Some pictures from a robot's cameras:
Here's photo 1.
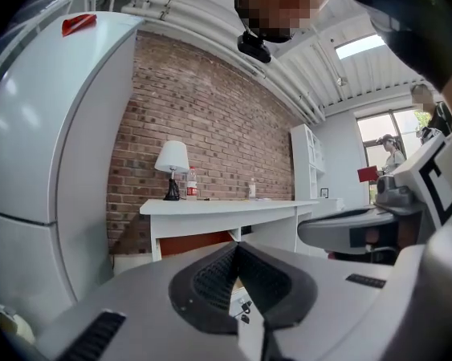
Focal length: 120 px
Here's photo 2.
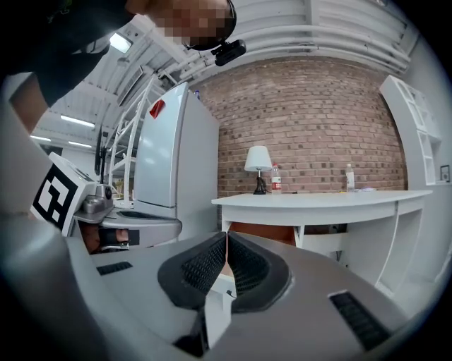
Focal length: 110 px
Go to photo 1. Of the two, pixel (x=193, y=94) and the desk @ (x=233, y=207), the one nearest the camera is the desk @ (x=233, y=207).
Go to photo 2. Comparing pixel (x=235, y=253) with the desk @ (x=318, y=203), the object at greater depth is the desk @ (x=318, y=203).
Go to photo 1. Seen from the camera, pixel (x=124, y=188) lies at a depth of 66.9 centimetres.
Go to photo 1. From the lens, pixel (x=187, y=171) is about 77.6 centimetres away.
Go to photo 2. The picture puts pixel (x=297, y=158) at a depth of 79.3 centimetres.
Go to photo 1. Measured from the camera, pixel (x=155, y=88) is 79.6 centimetres away.
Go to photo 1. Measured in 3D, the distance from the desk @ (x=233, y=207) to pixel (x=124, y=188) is 73.9 centimetres.
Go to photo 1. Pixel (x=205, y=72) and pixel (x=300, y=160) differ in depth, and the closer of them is pixel (x=205, y=72).
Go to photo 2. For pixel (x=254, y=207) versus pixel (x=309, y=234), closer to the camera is pixel (x=254, y=207).
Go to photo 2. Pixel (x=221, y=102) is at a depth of 114.1 centimetres.
